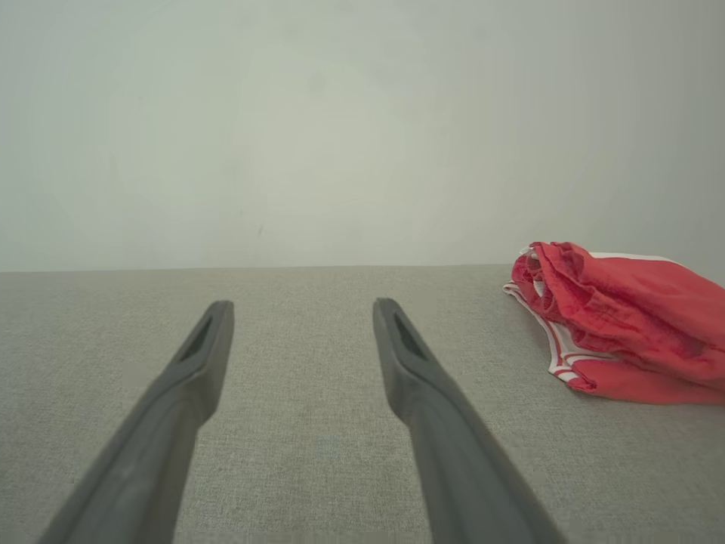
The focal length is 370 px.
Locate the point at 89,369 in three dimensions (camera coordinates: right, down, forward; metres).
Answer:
(-0.219, 0.079, 0.271)

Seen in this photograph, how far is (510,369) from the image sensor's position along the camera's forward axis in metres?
0.303

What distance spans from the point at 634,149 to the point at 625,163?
0.075 feet

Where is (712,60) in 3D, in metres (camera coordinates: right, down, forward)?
(0.513, -0.311, 0.577)

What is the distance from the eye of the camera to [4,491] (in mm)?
186

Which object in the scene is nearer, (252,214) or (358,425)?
(358,425)

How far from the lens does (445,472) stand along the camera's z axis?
0.066 meters

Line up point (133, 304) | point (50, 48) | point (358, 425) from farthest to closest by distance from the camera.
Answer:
point (50, 48) > point (133, 304) > point (358, 425)

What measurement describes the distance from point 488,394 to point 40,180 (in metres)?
0.823

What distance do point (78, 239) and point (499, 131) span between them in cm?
80.4

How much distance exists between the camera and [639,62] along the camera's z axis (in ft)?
1.899

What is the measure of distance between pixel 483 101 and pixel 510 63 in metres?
0.061

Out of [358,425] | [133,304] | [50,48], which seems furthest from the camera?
[50,48]

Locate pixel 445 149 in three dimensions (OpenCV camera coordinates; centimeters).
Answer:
(13.2, -20.0, 62.5)

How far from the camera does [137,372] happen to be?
27.2 centimetres

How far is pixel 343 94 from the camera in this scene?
58.6 centimetres

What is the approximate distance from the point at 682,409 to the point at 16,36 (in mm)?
963

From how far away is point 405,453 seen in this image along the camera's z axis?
23.0 centimetres

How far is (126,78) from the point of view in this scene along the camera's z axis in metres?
0.560

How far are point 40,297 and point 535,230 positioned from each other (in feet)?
2.441

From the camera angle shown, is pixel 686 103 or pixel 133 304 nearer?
pixel 133 304

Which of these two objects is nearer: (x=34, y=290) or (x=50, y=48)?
(x=34, y=290)

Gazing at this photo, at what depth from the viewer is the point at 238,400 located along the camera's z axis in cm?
25.4
